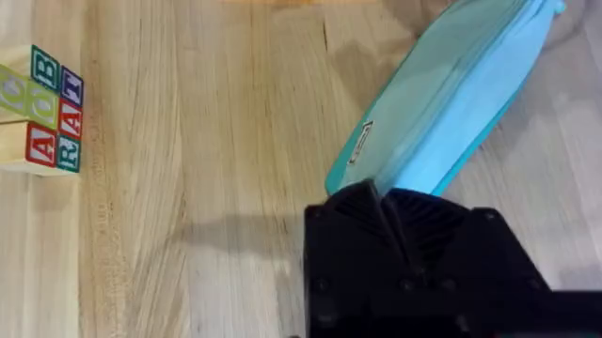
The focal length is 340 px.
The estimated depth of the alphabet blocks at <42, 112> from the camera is 26.3 cm.
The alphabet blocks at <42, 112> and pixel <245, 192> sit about 16.6 cm from each other.
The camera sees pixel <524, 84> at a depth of 29.5 cm.
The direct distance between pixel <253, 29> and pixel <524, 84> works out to 24.4 cm.
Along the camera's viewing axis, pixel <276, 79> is 30.9 cm out.
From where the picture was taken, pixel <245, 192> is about 28.8 cm away.
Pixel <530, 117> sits 28.9 cm from the camera.
